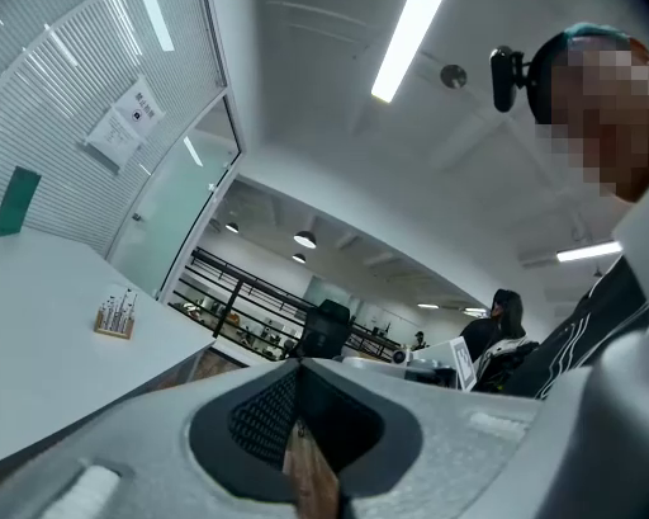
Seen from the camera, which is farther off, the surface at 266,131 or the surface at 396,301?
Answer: the surface at 396,301
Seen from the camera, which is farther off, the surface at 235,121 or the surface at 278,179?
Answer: the surface at 278,179
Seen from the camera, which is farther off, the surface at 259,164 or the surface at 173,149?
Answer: the surface at 259,164
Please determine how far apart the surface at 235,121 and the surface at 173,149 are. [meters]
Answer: 0.83 m
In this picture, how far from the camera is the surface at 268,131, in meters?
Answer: 2.34 m
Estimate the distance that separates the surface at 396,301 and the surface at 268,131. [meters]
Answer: 4.75 m
